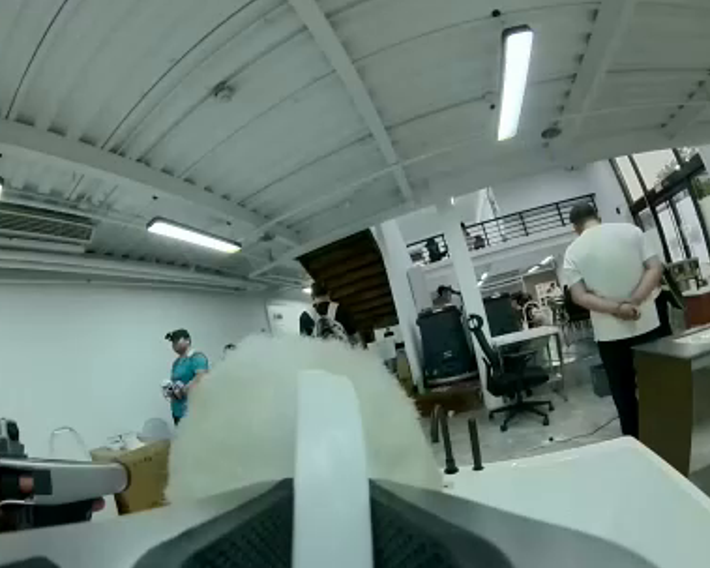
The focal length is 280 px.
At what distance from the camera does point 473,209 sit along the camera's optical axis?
820.0 centimetres

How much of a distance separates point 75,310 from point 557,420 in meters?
4.709

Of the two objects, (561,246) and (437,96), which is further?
(561,246)

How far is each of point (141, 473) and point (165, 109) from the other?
270.7 centimetres

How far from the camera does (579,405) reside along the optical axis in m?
2.144

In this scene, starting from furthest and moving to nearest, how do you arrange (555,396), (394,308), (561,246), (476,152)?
(561,246)
(394,308)
(476,152)
(555,396)

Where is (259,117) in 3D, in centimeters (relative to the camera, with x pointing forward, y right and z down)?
(190.3, -65.9, -122.6)

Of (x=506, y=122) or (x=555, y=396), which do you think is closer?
(x=506, y=122)

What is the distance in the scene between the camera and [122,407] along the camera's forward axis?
7.247 ft

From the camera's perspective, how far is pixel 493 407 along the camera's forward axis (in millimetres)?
2815

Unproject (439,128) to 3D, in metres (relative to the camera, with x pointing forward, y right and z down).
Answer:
(2.530, 0.781, -1.456)

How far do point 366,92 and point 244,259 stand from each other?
3.037 meters

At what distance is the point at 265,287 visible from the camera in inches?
185.83

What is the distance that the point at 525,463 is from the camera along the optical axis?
75.6cm

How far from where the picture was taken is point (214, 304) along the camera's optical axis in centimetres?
405.7

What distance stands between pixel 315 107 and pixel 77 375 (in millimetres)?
3181

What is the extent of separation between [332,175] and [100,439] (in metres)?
3.518

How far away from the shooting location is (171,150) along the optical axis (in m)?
1.862

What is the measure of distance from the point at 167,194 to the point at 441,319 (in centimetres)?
324.6

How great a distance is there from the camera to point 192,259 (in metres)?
3.590

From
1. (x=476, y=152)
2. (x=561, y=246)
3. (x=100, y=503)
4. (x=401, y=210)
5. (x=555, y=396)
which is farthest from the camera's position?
(x=561, y=246)

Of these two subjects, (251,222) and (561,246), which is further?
(561,246)

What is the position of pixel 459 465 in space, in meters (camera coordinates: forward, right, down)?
(1.817, 0.829, 1.343)
